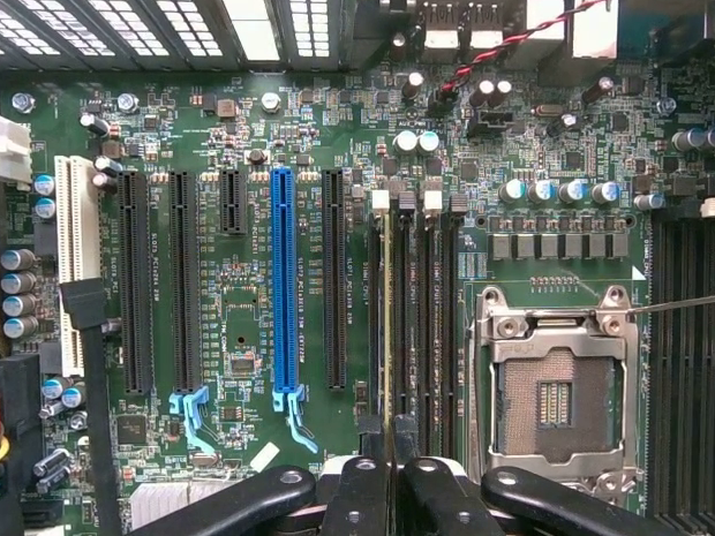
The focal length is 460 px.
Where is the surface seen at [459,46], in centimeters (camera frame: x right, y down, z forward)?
(4.0, -8.7, 18.0)

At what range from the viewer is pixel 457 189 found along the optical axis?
195 mm

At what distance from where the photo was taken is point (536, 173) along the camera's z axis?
0.196 m

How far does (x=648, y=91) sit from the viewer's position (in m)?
0.198

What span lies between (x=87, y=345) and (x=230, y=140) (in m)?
0.099

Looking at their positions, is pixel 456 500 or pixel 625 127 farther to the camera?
pixel 625 127

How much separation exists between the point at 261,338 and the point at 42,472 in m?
0.101

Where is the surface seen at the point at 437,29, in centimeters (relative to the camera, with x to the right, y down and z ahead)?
(3.1, -9.3, 17.7)

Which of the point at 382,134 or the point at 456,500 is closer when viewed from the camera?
the point at 456,500

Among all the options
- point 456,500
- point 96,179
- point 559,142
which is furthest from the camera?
point 559,142

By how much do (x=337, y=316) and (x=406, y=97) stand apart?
0.097 m

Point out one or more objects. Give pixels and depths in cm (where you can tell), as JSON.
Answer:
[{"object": "empty CPU socket", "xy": [555, 392], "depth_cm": 19.6}, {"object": "ram", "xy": [388, 318]}]

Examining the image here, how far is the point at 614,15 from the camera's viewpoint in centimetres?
16.7

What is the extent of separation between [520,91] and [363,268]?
0.102 meters

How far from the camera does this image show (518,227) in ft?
0.642

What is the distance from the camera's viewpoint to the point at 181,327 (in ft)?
0.611

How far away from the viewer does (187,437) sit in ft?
0.629

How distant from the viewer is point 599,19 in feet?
0.547
